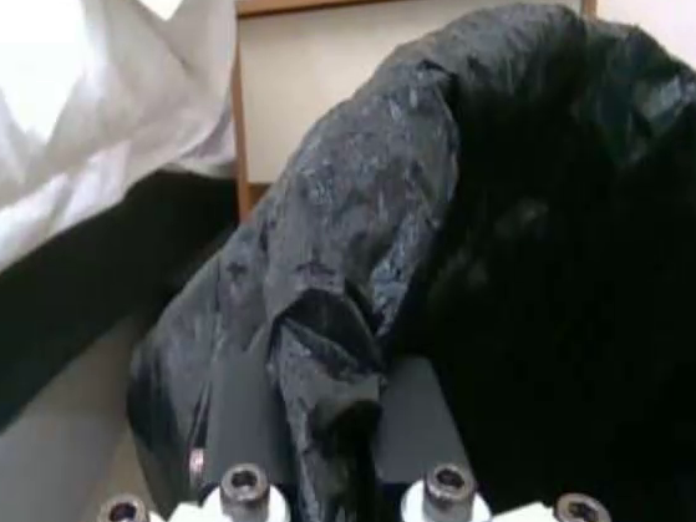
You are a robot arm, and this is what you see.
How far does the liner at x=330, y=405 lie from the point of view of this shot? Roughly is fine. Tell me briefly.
It's 101 mm away.
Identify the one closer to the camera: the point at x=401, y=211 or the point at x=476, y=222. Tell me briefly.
the point at x=401, y=211
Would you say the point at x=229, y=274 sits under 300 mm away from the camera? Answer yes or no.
Yes
